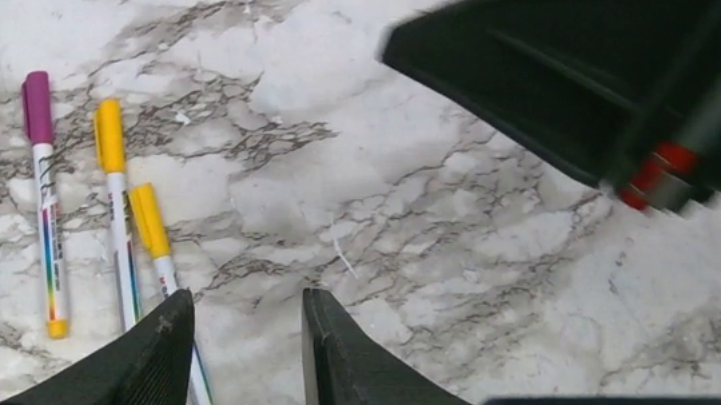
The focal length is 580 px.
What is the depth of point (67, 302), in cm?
28.9
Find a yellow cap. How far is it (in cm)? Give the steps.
Location: (143, 201)
Edge pixels: (138, 188), (159, 257)
Span in pixels = √((159 − 138)² + (257 − 188)²) = 72 px
Physical span ≈ 3.8 cm
Distance = focal length × physical span / span in pixels = 580 × 3.8 / 72 = 30.6 cm
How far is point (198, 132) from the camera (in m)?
0.33
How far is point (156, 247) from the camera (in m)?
0.30
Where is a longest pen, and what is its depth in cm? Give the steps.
Location: (36, 87)
Edge pixels: (34, 73), (58, 337)
Span in pixels = √((58 − 34)² + (337 − 73)²) = 265 px
Physical span ≈ 14.0 cm
Distance = focal length × physical span / span in pixels = 580 × 14.0 / 265 = 30.6 cm
